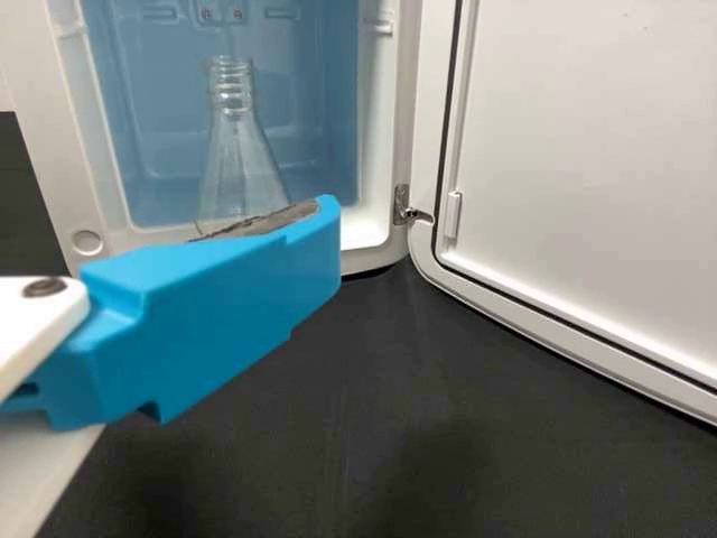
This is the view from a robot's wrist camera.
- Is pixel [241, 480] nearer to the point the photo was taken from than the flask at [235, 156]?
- yes
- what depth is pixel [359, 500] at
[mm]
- 218 millimeters
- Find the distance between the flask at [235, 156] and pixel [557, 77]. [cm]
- 23 centimeters
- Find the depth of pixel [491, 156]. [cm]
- 31 centimeters
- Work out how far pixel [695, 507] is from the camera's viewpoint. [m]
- 0.22 meters
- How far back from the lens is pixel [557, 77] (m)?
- 0.26 meters
